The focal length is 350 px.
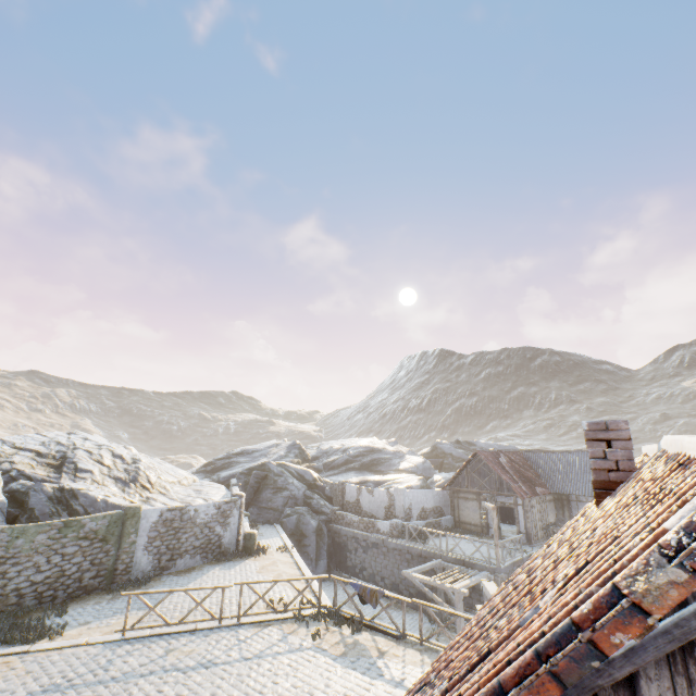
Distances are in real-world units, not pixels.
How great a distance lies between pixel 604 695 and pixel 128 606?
565 inches

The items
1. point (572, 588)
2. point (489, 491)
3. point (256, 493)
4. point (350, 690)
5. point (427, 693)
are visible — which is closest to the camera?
point (572, 588)

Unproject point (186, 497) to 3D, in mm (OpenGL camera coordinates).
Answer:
(-11283, -10447, -24312)

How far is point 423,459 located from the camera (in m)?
41.5

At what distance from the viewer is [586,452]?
89.0 ft

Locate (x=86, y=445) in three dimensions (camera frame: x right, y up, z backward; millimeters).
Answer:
(-18813, -7001, -25031)

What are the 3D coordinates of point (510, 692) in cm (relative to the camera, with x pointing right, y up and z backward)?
(65, -138, -140)

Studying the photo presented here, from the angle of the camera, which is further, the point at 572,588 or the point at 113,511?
the point at 113,511

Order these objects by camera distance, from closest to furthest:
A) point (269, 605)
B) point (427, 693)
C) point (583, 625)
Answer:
point (583, 625) < point (427, 693) < point (269, 605)

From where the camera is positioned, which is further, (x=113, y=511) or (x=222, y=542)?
(x=222, y=542)

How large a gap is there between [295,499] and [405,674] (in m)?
20.3

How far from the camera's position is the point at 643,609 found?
121 cm

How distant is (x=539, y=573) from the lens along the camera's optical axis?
367 centimetres

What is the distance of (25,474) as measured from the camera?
1853 cm

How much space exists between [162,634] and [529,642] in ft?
46.7

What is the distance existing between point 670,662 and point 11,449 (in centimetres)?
2922

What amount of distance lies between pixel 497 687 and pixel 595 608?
55 centimetres

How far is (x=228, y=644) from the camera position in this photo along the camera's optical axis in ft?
35.5

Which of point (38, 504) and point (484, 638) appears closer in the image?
point (484, 638)

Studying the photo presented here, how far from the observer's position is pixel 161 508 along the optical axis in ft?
55.4

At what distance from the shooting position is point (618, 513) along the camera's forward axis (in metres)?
2.73

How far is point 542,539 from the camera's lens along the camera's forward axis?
78.0 ft

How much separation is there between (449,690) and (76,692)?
11.6 meters
